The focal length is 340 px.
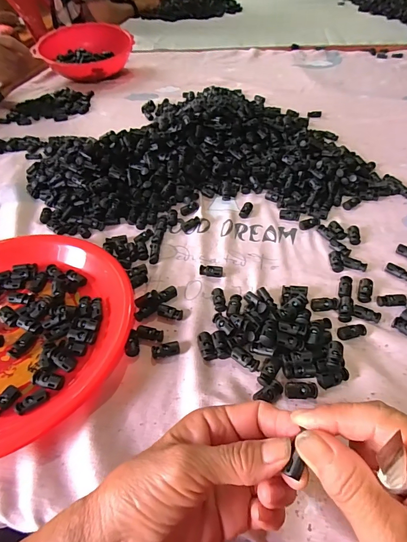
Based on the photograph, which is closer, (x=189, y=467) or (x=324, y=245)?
(x=189, y=467)

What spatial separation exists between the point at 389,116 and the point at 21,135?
715 mm

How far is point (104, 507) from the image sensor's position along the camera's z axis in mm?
190

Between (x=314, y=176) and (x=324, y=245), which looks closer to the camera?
(x=324, y=245)

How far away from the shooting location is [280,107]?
0.70 metres

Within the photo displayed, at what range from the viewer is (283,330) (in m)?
0.33

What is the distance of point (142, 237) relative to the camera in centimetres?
45.1

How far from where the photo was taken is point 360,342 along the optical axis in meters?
0.34

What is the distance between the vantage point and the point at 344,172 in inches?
20.15

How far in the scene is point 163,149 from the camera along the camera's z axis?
20.36 inches

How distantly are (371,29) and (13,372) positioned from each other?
4.272ft

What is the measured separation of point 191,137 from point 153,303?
0.936ft

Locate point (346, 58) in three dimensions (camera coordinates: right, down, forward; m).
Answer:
(0.372, -0.555, 0.893)

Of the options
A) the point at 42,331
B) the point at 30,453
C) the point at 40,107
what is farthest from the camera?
the point at 40,107

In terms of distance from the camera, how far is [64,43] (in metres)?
0.86

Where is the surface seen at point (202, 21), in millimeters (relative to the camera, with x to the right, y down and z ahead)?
(-5, -870, 1193)

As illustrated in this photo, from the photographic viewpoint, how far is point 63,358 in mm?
322

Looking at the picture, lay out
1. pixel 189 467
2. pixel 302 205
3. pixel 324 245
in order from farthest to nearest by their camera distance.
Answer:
pixel 302 205
pixel 324 245
pixel 189 467

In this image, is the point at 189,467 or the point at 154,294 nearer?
the point at 189,467

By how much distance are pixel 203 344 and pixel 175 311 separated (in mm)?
52

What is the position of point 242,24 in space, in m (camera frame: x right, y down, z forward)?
(0.135, -0.855, 1.188)

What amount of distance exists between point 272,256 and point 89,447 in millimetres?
282

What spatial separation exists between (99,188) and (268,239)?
0.806 ft
